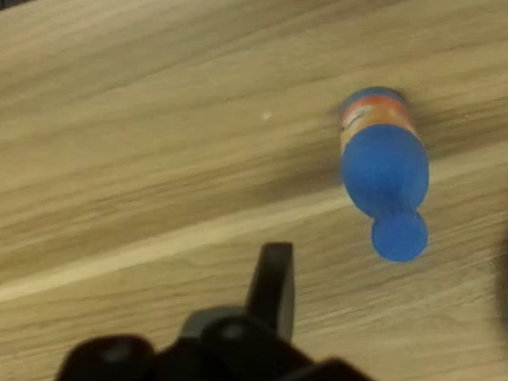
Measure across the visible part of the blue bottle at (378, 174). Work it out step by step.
True span ≈ 3.1 cm
Endpoints: (342, 174), (428, 174)
Span in pixels = 428 − 342 = 86 px
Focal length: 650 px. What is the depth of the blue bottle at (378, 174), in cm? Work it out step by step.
Depth = focal length × true span / span in pixels = 650 × 3.1 / 86 = 23.4 cm
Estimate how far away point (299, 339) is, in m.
0.348
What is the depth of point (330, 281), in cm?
33.3
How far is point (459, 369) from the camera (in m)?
0.360
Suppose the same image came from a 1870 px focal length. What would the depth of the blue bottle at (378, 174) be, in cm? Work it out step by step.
Depth = focal length × true span / span in pixels = 1870 × 3.1 / 86 = 67.4 cm
